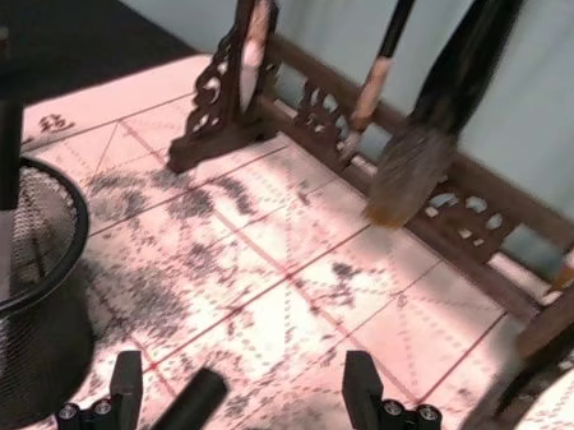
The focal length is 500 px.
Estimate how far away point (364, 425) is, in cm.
13.9
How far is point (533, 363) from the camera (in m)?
0.228
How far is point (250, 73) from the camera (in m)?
0.313
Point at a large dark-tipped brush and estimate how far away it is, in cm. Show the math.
Location: (420, 153)
Edge pixels: (445, 46), (492, 74)
Size in pixels = √((492 - 445)² + (74 - 46)²) = 55 px
True size ≈ 2.2 cm
Distance from the camera = focal length × true size / size in pixels = 500 × 2.2 / 55 = 20.0 cm
